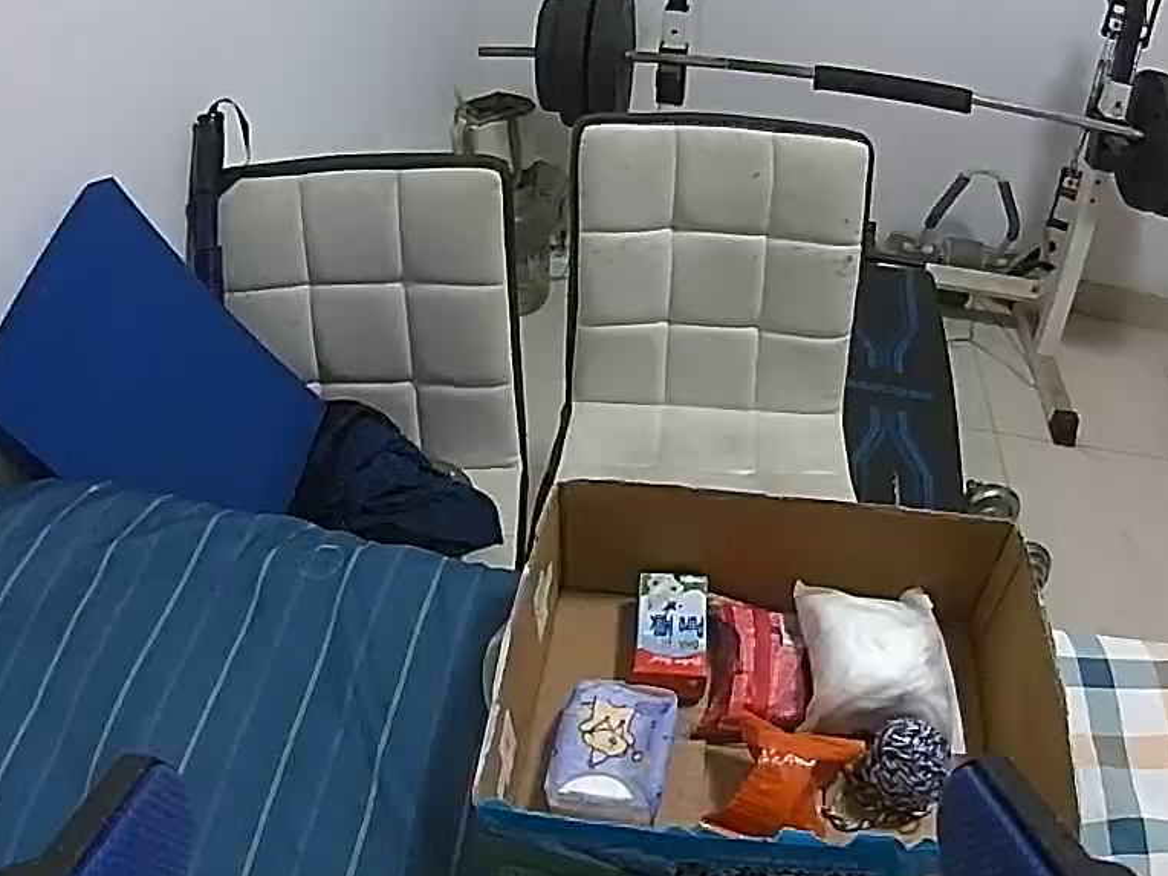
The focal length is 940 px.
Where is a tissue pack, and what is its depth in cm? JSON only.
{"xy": [610, 749], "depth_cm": 55.0}
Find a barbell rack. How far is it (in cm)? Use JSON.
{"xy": [1089, 168], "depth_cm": 170.5}
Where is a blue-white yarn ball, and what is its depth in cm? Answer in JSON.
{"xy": [908, 765], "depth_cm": 51.3}
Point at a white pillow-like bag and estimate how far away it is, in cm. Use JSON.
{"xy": [878, 658], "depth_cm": 55.5}
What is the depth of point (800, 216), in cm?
111.7
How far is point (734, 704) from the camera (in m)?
0.577
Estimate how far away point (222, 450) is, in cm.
96.1
